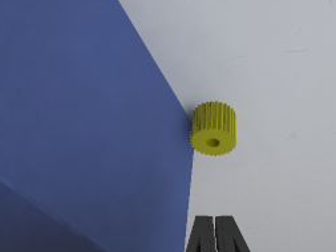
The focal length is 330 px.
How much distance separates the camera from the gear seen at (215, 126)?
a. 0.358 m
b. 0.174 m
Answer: b.
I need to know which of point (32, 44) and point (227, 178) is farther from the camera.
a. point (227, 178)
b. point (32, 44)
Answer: a.
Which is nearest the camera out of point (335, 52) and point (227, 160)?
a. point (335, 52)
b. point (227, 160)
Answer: a.
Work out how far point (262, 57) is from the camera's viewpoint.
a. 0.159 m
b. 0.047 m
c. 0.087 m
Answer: a.
